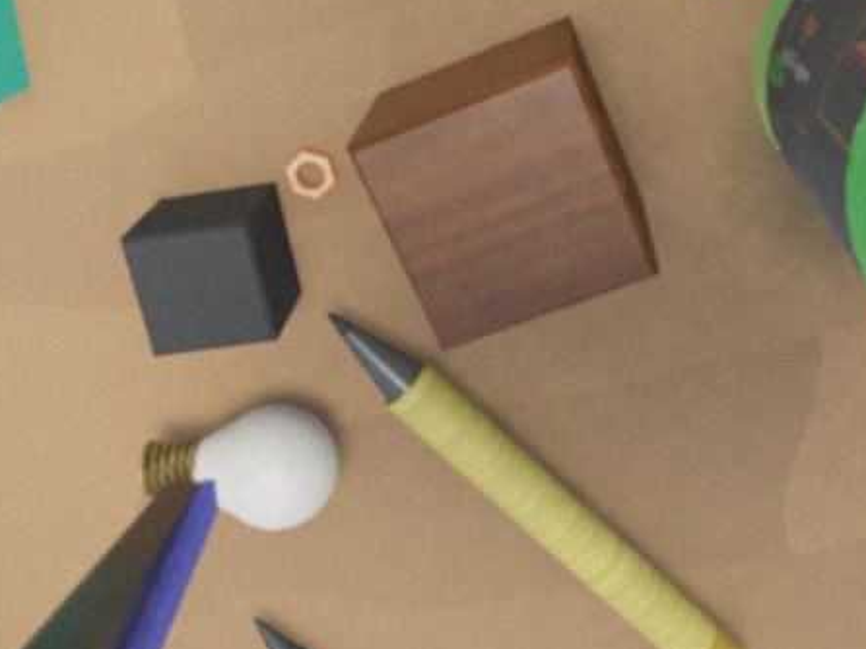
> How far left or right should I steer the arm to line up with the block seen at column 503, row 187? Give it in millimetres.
Left 8 millimeters
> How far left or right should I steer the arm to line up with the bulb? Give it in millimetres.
Left 63 millimeters
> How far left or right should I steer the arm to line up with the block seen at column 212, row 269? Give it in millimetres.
Left 68 millimeters
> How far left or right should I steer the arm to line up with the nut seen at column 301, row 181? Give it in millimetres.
Left 53 millimeters
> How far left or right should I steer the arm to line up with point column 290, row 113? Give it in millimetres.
Left 55 millimeters
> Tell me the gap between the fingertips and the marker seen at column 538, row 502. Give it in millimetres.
131 millimeters
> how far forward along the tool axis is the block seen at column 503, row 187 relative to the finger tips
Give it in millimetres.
76 millimeters
